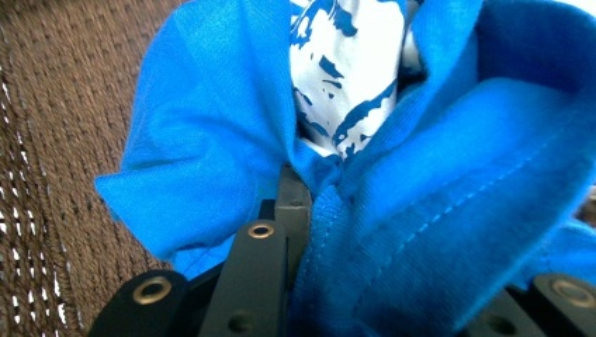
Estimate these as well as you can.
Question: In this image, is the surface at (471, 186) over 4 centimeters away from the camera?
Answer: yep

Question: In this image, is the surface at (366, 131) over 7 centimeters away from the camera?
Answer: yep

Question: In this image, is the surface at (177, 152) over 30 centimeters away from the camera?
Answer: nope

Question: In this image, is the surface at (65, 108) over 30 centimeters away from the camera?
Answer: nope

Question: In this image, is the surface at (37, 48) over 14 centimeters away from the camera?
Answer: yep

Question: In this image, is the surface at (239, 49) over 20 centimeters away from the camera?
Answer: nope

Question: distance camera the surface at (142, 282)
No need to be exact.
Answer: roughly 6 centimeters

